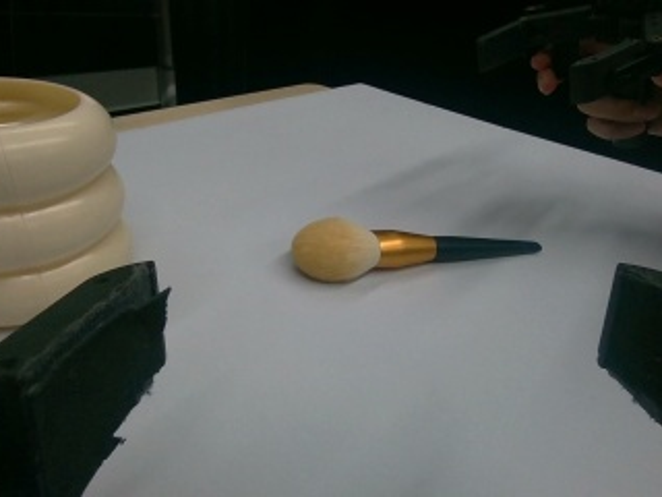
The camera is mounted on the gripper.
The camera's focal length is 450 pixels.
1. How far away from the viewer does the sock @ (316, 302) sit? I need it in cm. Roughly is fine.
I can't tell, because I don't see any sock.
2. How far does the camera sit from the brush @ (398, 249)? I need it in cm. Roughly is fine.
30 cm.
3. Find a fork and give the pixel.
I can't answer that: there isn't a fork in the photo.
4. Which one is deeper in the image, the surface at (460, 394) or the surface at (383, 129)?
The surface at (383, 129), it's more distant.
